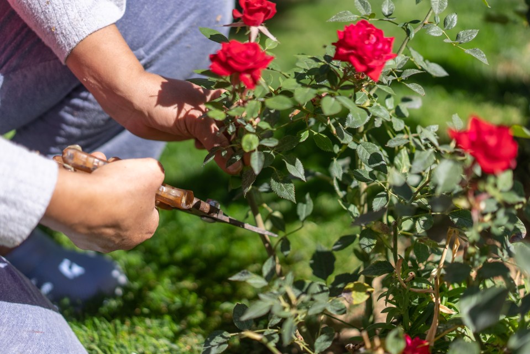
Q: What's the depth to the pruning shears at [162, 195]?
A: 69.2 centimetres
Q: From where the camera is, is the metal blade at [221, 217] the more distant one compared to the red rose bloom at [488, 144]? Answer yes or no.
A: Yes
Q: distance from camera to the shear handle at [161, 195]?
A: 69.2 centimetres
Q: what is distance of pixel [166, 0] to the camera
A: 88.6 centimetres
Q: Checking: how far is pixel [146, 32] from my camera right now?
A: 87.2 centimetres
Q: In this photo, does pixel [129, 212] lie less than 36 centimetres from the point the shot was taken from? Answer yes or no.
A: No
